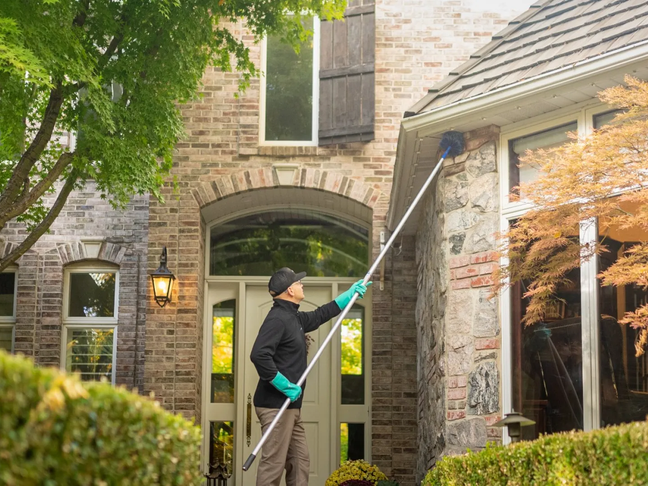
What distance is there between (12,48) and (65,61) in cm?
65

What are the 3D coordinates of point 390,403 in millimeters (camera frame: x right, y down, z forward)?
(747, 1805, 10143)

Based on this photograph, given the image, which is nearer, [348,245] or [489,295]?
[489,295]

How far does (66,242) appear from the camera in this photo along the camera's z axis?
435 inches

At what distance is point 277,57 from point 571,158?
6.28 m

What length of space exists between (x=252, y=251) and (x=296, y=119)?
68.0 inches

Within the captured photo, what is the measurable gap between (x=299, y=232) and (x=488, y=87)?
5.09 m

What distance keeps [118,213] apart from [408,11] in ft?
14.0

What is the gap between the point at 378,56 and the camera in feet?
34.4

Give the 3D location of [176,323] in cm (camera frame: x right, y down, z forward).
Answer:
(-162, 88, 990)

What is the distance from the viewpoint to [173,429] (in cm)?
309

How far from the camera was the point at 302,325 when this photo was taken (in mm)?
6766

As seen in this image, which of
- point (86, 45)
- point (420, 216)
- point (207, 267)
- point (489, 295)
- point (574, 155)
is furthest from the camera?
point (207, 267)

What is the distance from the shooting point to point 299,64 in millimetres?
10789

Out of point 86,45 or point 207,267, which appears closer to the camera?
point 86,45

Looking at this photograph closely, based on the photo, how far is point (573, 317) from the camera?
582cm

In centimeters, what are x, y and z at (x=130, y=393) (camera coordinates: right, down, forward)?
(-59, 46, 278)

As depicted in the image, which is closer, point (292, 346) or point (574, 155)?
point (574, 155)

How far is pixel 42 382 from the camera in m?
2.10

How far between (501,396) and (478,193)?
57.4 inches

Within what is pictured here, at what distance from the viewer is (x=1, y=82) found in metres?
6.95

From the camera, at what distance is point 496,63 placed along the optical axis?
683cm

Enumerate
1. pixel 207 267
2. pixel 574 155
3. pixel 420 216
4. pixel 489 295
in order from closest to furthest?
pixel 574 155 < pixel 489 295 < pixel 420 216 < pixel 207 267
